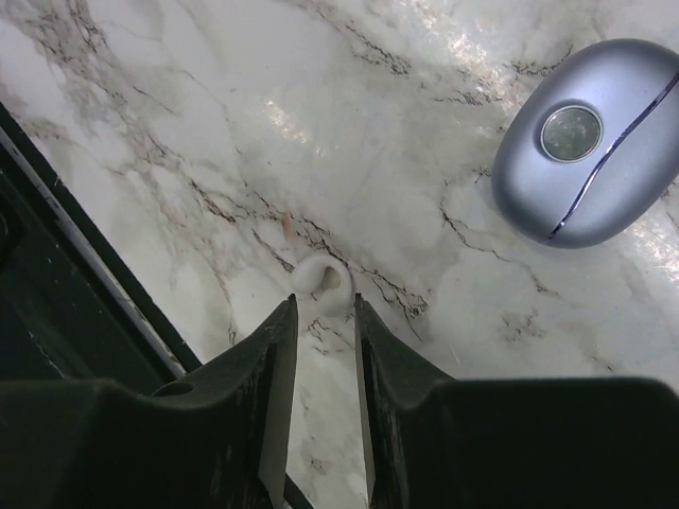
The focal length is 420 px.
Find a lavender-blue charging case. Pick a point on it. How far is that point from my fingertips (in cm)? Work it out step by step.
Where the fingertips would meet: pixel (325, 311), depth ≈ 14.9 cm
Lavender-blue charging case: pixel (589, 143), depth ≈ 11.8 cm
Ahead = object depth - fingertip depth = 11.8 - 14.9 = -3.1 cm
Right of the fingertips ≈ 7.7 cm
Down from the fingertips ≈ -5.2 cm
Total distance = √(ahead² + right² + down²) = √((-3.1)² + 7.7² + (-5.2)²) = 9.8 cm
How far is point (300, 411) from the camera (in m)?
0.20
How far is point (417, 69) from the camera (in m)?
0.16
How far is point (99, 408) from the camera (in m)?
0.04
